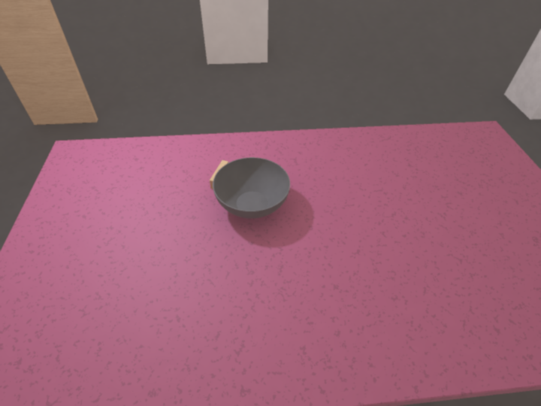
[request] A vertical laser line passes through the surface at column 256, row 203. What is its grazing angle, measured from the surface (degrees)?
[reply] Approximately 90 deg.
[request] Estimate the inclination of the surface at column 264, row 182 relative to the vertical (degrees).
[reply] Approximately 47 deg.
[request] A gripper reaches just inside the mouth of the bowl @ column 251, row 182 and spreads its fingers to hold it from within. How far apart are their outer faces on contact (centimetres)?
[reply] Approximately 18.7cm.
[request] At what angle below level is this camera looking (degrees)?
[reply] Approximately 47 deg.
